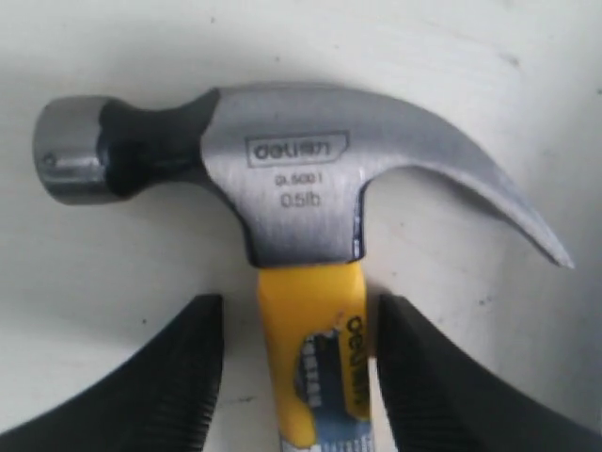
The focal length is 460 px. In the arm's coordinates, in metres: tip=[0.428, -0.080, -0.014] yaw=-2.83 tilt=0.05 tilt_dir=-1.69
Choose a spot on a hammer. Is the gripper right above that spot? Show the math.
Hammer: pixel (292, 154)
Spot straight below the gripper: (305, 328)
Offset right in the picture ≈ -0.004 m
Offset up in the picture ≈ 0.049 m
Picture right, in the arm's axes = (cos(yaw), sin(yaw)) = (cos(-2.83), sin(-2.83)) = (-0.952, -0.307)
Picture up, in the arm's axes = (-sin(yaw), cos(yaw)) = (0.307, -0.952)
Move = offset right × picture right + offset up × picture up = -0.004 × (-0.952, -0.307) + 0.049 × (0.307, -0.952) = (0.019, -0.045) m
New position = tip + move = (0.428, -0.080) + (0.019, -0.045) = (0.447, -0.125) m
Length of the move = √(0.019² + (-0.045)²) = 0.049 m
Lined up (within 0.02 m)? 0.049 ≥ 0.02, so no
